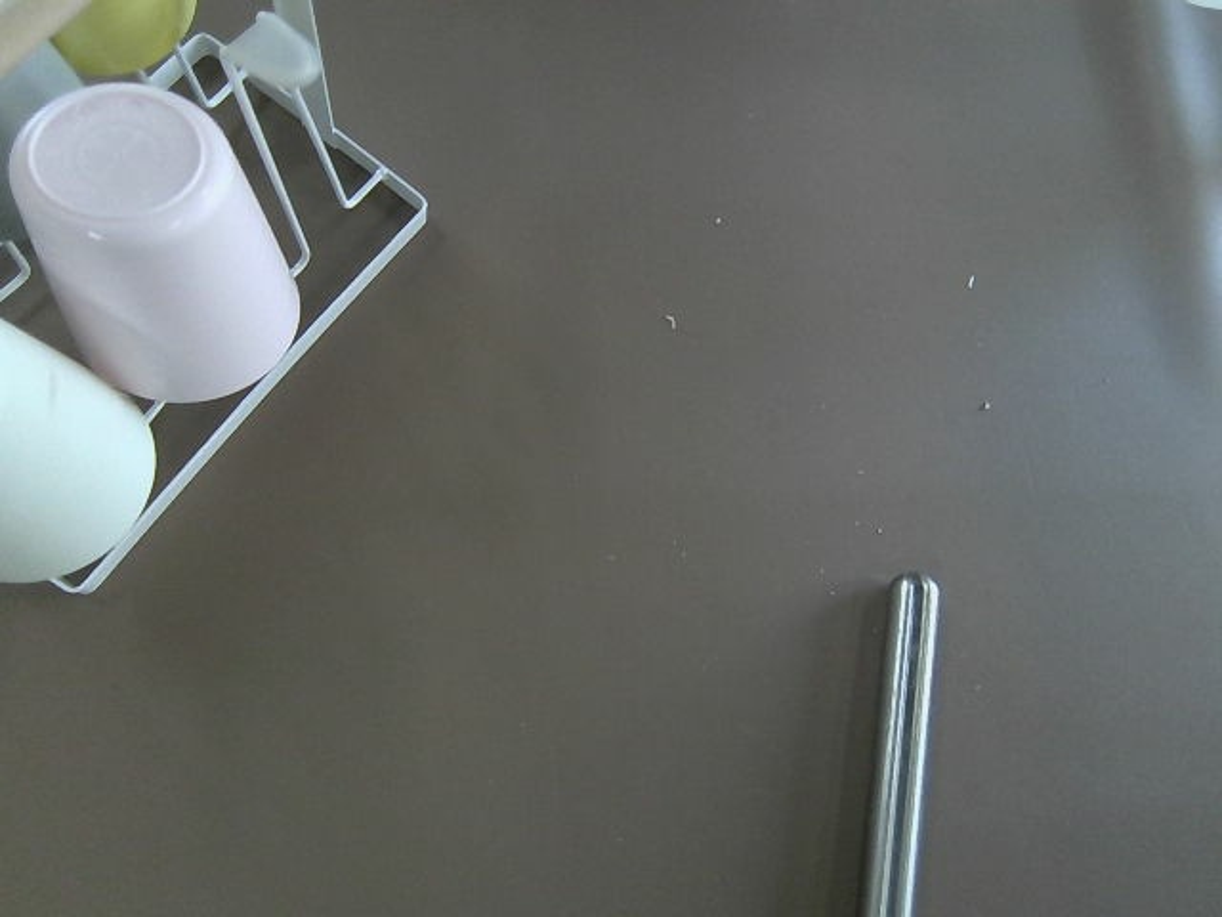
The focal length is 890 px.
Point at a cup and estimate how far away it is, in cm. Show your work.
Location: (149, 234)
Edge pixels: (81, 90), (224, 394)
Apparent size = sqrt((224 - 81)**2 + (394 - 90)**2) = 336 px
Physical size ~ 10.5 cm
Depth = focal length * physical size / apparent size = 890 * 10.5 / 336 = 27.8 cm
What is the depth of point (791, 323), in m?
0.454
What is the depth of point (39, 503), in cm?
27.2
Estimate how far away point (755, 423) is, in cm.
43.9
